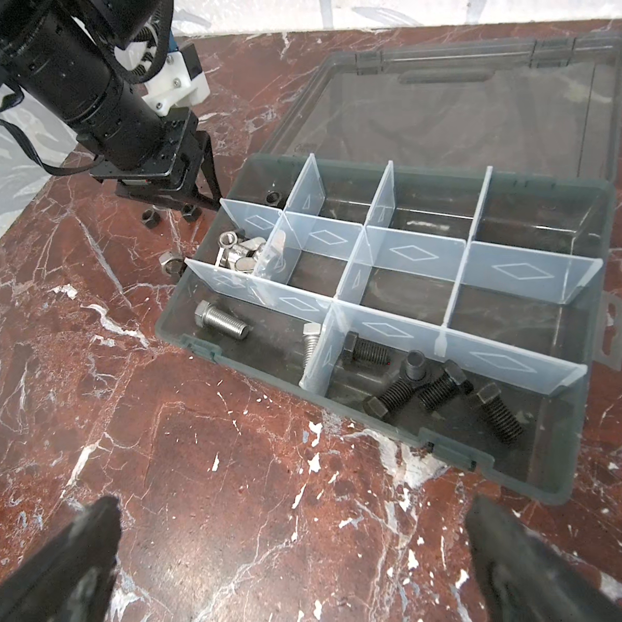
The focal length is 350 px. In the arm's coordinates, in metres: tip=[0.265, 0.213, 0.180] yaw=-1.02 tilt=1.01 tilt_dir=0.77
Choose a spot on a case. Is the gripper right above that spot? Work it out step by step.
Case: at (555, 473)
Going straight down, the gripper lands at: (369, 518)
Offset right in the picture ≈ 0.106 m
Offset up in the picture ≈ 0.018 m
Picture right, in the arm's axes = (cos(yaw), sin(yaw)) = (cos(-1.02), sin(-1.02)) = (0.523, -0.852)
Picture up, in the arm's axes = (-sin(yaw), cos(yaw)) = (0.852, 0.523)
Move = offset right * picture right + offset up * picture up = 0.106 * (0.523, -0.852) + 0.018 * (0.852, 0.523) = (0.071, -0.081) m
Target = tip + move = (0.265, 0.213) + (0.071, -0.081) = (0.336, 0.132) m
Distance to move = sqrt(0.071^2 + (-0.081)^2) = 0.108 m
Lined up (within 0.02 m)? 0.108 >= 0.02, so no
